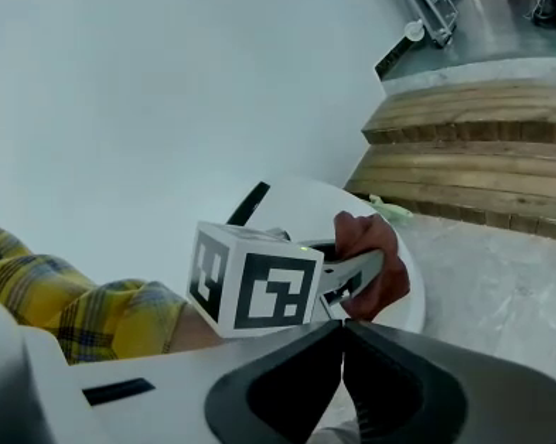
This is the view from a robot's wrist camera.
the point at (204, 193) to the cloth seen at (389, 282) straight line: 0.661 m
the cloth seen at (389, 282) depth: 0.239 m
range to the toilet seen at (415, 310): 0.233 m
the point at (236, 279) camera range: 0.133 m
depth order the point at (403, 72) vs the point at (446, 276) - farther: The point at (403, 72)
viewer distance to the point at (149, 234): 0.689 m
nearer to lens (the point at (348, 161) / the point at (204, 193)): The point at (204, 193)
